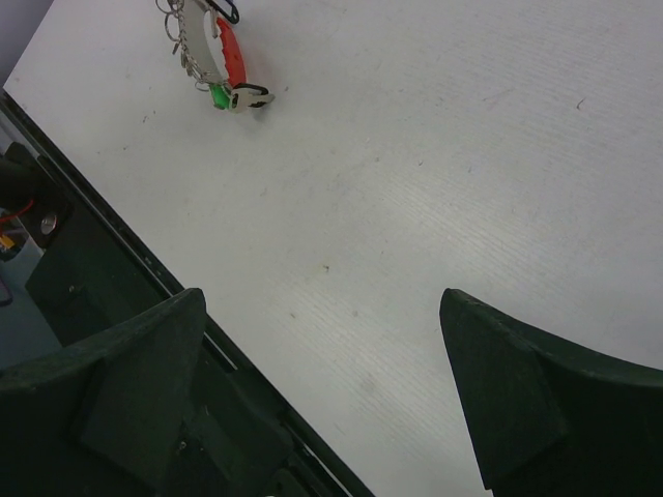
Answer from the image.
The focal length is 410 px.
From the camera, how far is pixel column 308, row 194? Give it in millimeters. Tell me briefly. That's 368 mm.
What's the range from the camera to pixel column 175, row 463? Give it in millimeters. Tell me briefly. About 366 mm.
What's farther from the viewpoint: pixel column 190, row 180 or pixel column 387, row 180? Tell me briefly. My answer is pixel column 190, row 180.
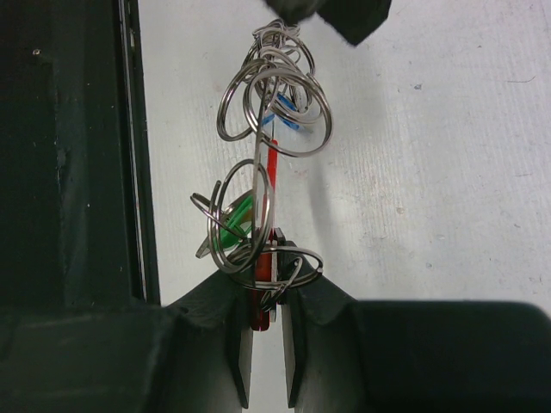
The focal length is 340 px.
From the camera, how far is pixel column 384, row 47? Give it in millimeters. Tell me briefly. That's 260 mm.
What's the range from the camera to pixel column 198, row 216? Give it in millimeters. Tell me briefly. About 274 mm.
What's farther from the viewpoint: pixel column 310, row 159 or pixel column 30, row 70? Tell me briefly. My answer is pixel column 30, row 70.
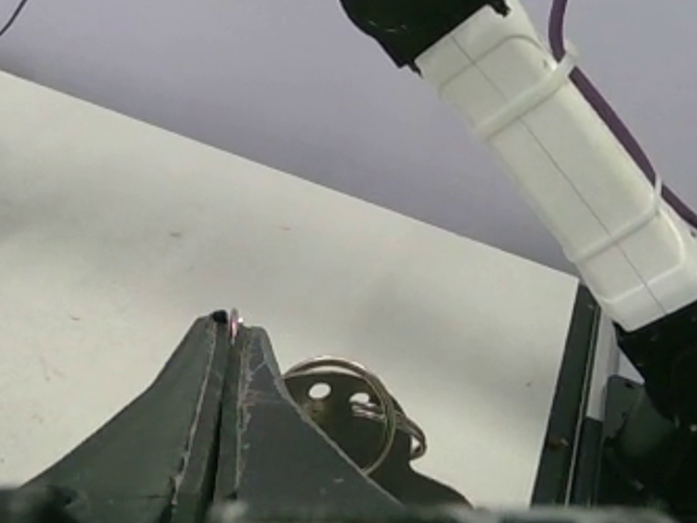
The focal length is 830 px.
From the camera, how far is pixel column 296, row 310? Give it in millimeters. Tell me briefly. That's 620 mm.
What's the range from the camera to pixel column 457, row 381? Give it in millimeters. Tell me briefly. About 594 mm.
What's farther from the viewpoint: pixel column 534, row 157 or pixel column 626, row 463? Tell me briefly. My answer is pixel column 626, row 463.
